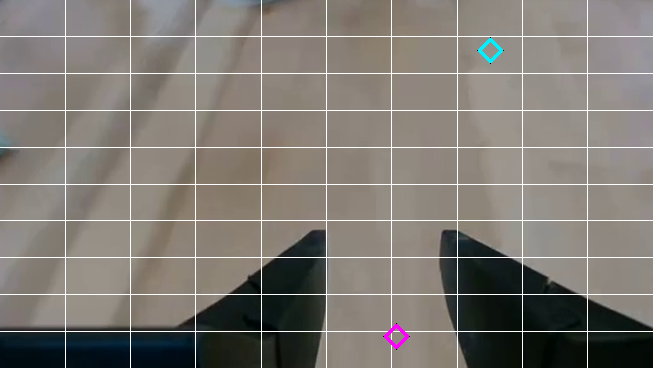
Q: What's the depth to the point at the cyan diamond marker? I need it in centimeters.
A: approx. 35.0 centimetres
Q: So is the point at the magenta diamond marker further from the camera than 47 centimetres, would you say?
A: no
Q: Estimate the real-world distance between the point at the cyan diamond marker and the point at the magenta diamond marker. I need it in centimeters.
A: approx. 27.0 centimetres
